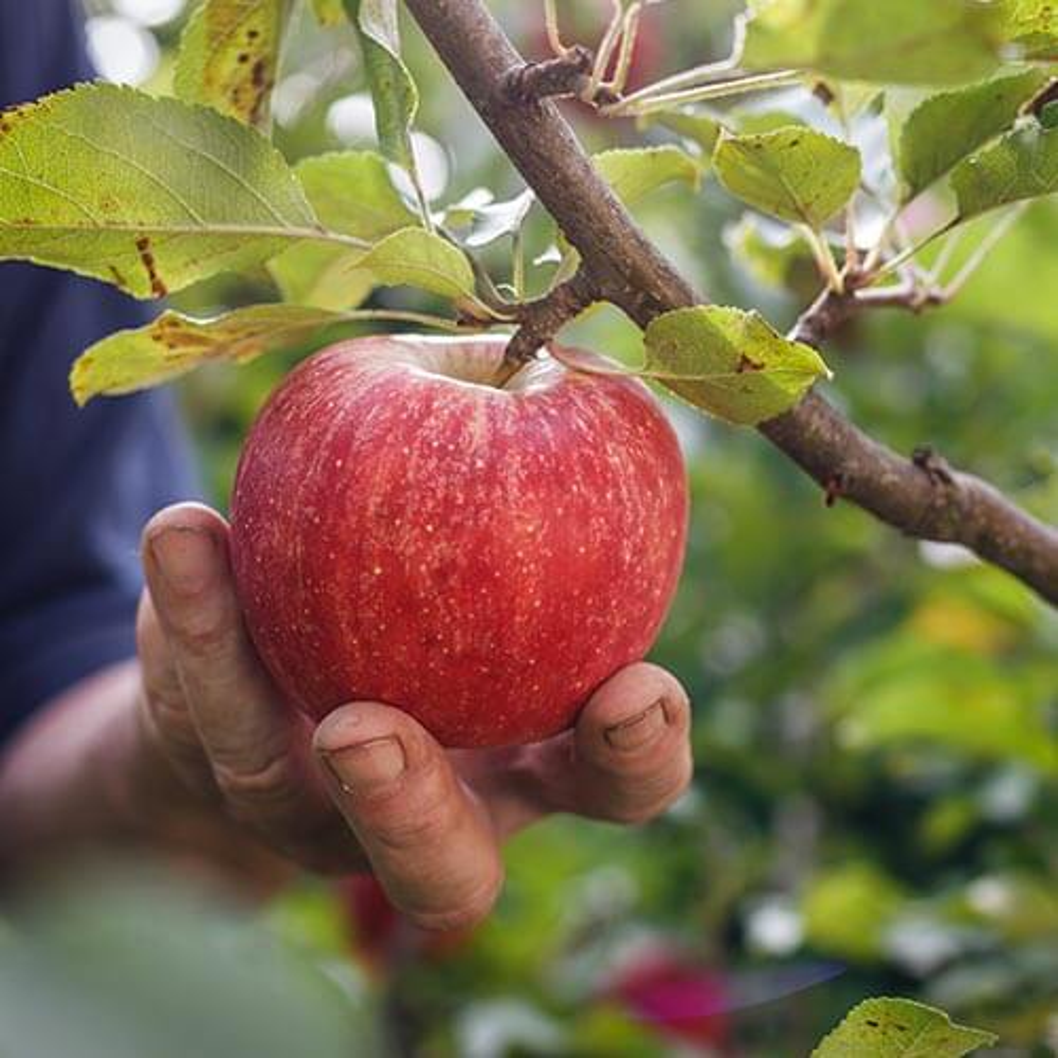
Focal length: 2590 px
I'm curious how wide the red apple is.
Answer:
3.1 in
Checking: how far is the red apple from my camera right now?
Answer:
17.3 in
